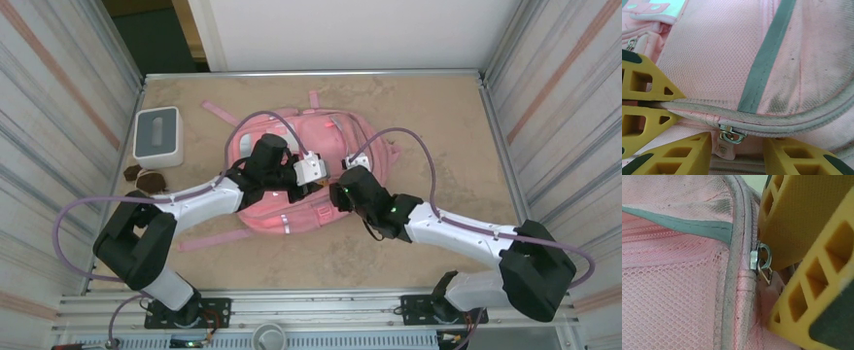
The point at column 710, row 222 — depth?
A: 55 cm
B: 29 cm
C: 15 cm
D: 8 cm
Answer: C
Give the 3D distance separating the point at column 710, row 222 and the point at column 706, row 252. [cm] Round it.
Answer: 2 cm
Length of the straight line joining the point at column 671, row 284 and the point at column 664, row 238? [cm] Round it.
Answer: 3 cm
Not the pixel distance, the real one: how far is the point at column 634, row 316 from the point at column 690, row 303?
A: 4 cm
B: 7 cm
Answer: A
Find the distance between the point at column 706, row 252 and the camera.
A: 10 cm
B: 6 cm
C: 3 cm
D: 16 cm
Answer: D
